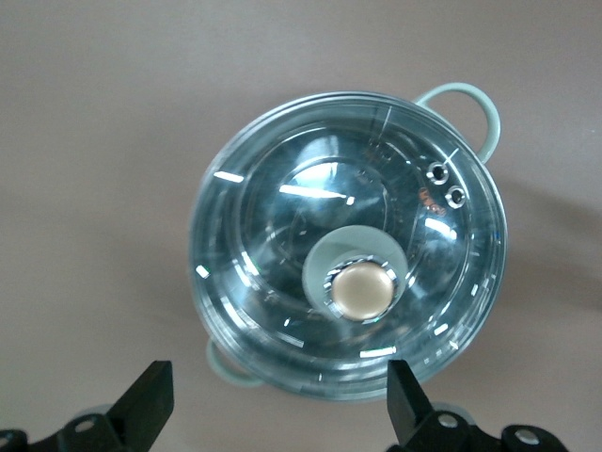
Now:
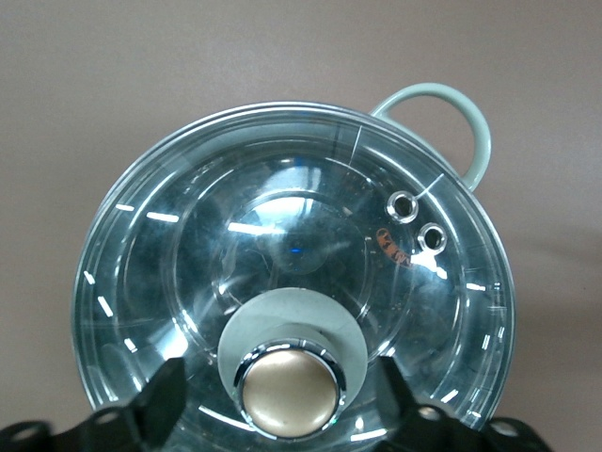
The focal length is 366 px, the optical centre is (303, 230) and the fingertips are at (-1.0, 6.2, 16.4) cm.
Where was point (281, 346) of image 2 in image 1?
[357, 260]
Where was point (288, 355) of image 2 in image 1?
[362, 266]
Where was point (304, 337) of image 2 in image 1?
[372, 254]
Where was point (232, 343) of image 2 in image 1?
[318, 262]
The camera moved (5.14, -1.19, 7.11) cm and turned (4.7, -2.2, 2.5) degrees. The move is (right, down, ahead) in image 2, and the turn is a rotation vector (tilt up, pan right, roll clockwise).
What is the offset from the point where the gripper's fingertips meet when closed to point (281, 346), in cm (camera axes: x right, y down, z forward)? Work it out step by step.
Match in image 1: (357, 260)
Lens distortion: small
With the camera's turn undone = (357, 260) rotated by (-4.7, 2.2, -2.5) degrees = (374, 288)
Parallax in x = 374 - 281 = 93 px
Pixels from centre = 374 - 303 = 71 px
Depth = (focal length * move right - pixels from centre * move ahead) / parallax = (366 * 5.14 - 71 * 7.11) / 93 = (1881.24 - 504.81) / 93 = 1376.43 / 93 = 14.8 cm
Right of the camera = (x - centre x) * depth / focal length = (281 - 303) * 14.8 / 366 = -0.9 cm
Down from the camera = (y - centre y) * depth / focal length = (346 - 230) * 14.8 / 366 = 4.7 cm
From the fingertips = (right, down, depth) - fingertips = (-0.9, 4.7, 14.8) - (-1.0, 6.2, 16.4) = (0.1, -1.5, -1.6) cm
Would the fingertips close on that exact spot? maybe
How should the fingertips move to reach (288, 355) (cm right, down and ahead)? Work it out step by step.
Match in image 1: (362, 266)
Lens distortion: small
With the camera's turn undone = (362, 266) rotated by (-4.7, 2.2, -2.5) degrees = (379, 294)
Parallax in x = 379 - 288 = 91 px
Pixels from centre = 379 - 303 = 76 px
Depth = (focal length * move right - pixels from centre * move ahead) / parallax = (366 * 5.14 - 76 * 7.11) / 91 = (1881.24 - 540.36) / 91 = 1340.88 / 91 = 14.7 cm
Right of the camera = (x - centre x) * depth / focal length = (288 - 303) * 14.7 / 366 = -0.6 cm
Down from the camera = (y - centre y) * depth / focal length = (355 - 230) * 14.7 / 366 = 5.0 cm
From the fingertips = (right, down, depth) - fingertips = (-0.6, 5.0, 14.7) - (-1.0, 6.2, 16.4) = (0.4, -1.2, -1.7) cm
Would the fingertips close on that exact spot? maybe
